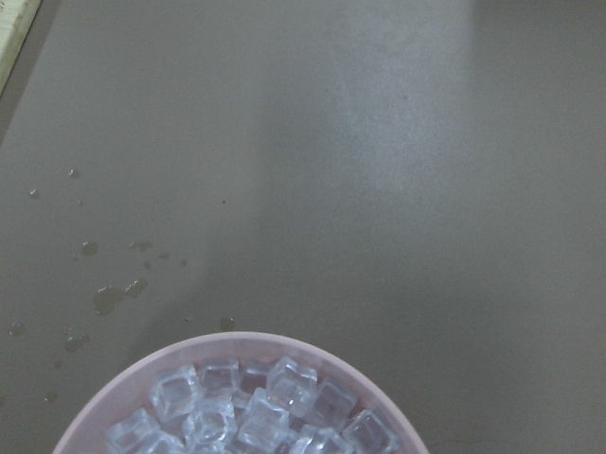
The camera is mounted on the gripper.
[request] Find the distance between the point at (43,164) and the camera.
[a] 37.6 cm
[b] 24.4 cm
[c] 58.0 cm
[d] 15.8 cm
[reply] [a] 37.6 cm
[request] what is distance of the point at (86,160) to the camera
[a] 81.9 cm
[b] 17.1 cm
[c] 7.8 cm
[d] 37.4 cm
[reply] [d] 37.4 cm
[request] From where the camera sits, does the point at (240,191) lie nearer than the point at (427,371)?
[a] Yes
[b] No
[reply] [b] No
